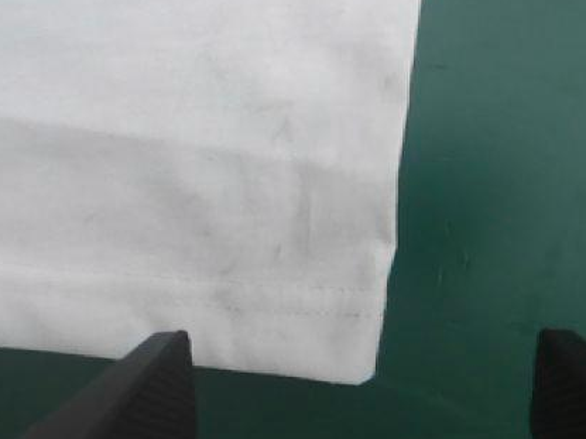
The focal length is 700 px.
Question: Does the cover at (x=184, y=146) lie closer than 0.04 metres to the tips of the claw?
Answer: Nope.

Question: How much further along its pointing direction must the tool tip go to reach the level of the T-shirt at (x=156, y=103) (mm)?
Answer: 54

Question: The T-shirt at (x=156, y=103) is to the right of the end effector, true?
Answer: Nope.

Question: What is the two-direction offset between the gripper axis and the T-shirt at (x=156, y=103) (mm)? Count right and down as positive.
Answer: [-46, -37]

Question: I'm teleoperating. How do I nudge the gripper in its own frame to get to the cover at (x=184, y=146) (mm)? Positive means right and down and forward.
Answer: [-41, -27, 53]

